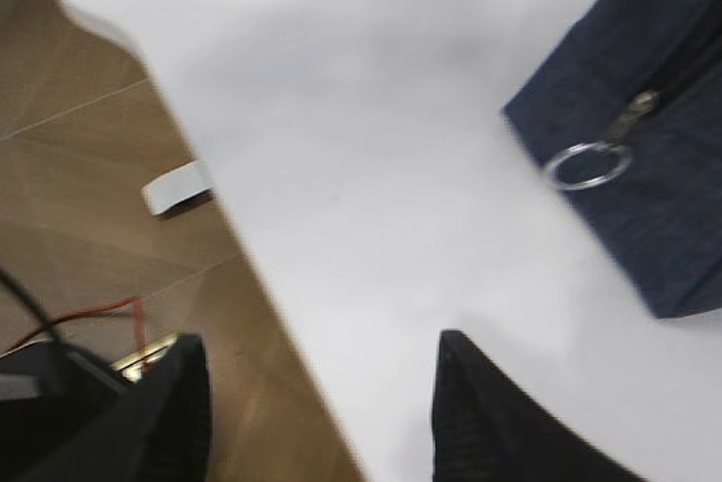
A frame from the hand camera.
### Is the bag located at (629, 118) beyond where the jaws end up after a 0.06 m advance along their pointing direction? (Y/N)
Y

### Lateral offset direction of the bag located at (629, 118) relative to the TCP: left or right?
right

